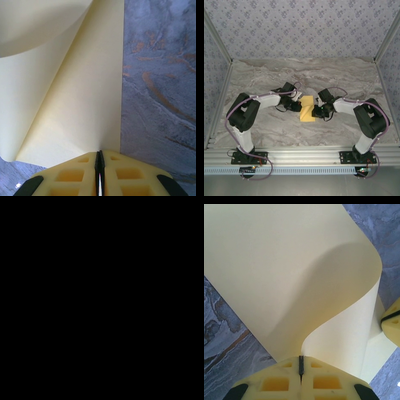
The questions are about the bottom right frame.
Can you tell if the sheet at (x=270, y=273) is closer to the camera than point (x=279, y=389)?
No.

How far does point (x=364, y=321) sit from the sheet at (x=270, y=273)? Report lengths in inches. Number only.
3.2

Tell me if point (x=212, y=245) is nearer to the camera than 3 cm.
No.

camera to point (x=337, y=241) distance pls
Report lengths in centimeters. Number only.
11.4

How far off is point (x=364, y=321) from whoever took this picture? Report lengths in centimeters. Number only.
12.9

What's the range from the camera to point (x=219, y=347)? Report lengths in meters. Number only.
0.084

